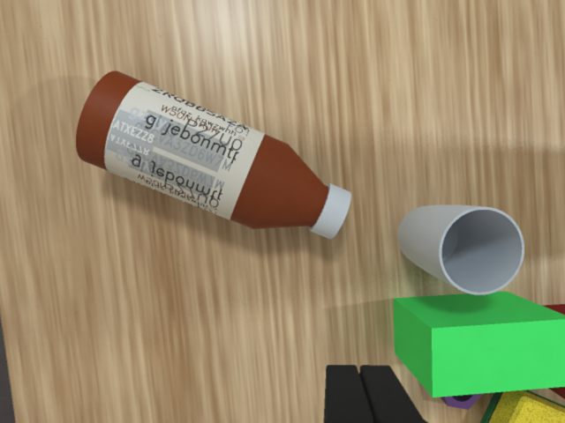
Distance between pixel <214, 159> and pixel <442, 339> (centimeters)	15.2 cm
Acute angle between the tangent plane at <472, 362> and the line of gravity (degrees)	90°
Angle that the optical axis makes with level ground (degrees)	84°
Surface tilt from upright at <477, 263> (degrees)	2°
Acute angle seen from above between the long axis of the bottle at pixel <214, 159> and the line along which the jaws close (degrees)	22°
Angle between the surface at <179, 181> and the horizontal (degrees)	36°
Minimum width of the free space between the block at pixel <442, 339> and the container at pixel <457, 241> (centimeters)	1.9 cm
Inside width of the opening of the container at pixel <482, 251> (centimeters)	4.2 cm
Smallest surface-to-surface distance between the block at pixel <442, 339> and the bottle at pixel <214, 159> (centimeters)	6.6 cm
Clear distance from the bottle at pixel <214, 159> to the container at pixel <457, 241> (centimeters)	4.4 cm
